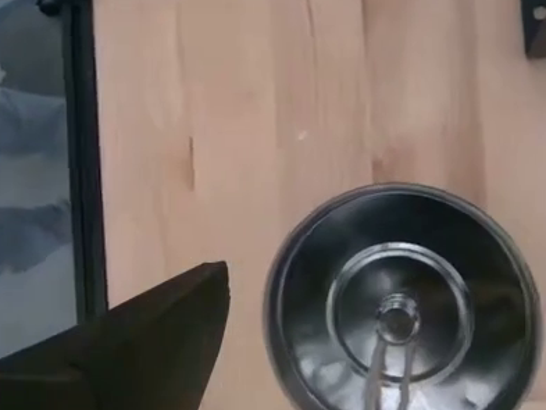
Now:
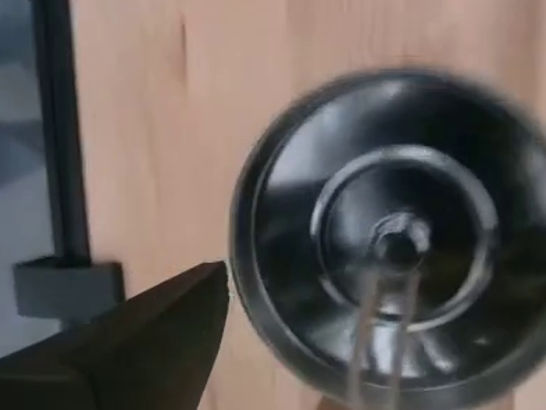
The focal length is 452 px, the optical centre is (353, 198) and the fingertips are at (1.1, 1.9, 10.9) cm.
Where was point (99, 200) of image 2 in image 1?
[118, 289]
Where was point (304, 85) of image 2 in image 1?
[292, 189]
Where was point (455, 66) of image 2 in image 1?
[415, 166]
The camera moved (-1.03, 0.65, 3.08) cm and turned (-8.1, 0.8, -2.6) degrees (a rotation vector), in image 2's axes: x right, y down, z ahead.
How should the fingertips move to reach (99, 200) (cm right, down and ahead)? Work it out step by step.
In image 1: (118, 289)
Lens distortion: small, but the shift is too small to rely on once the turn is undone
Depth by eye ~ 21.1 cm
Right of the camera = (x - centre x) * depth / focal length = (99 - 353) * 21.1 / 452 = -11.9 cm
Down from the camera = (y - centre y) * depth / focal length = (200 - 198) * 21.1 / 452 = 0.1 cm
From the fingertips = (right, down, depth) - fingertips = (-11.9, 0.1, 21.1) - (1.1, 1.9, 10.9) = (-13.0, -1.8, 10.2) cm
Between the fingers? no
